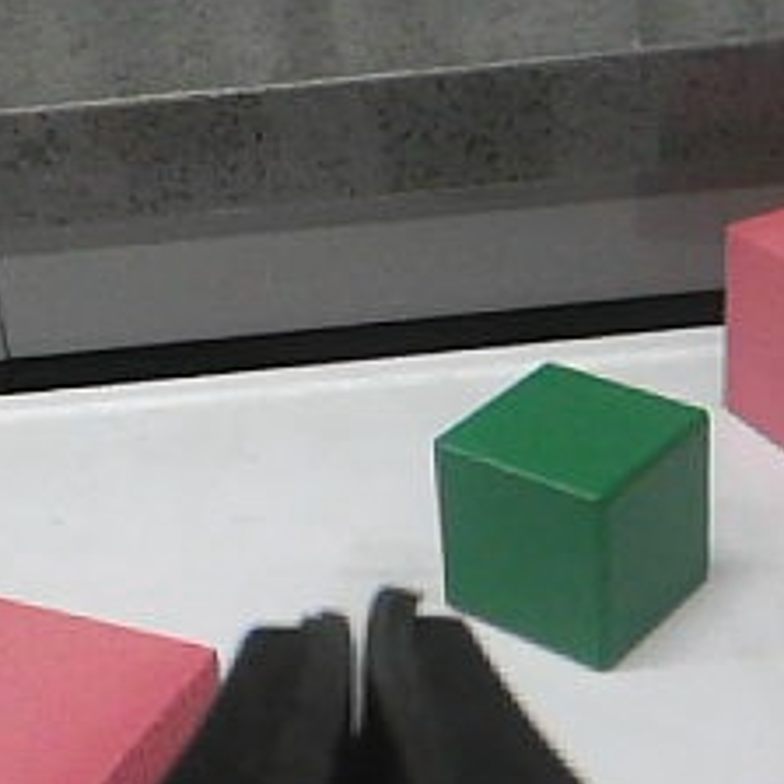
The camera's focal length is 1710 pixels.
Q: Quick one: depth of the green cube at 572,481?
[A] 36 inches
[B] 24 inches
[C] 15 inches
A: [C]
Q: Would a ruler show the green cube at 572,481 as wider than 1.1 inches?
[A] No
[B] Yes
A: [B]
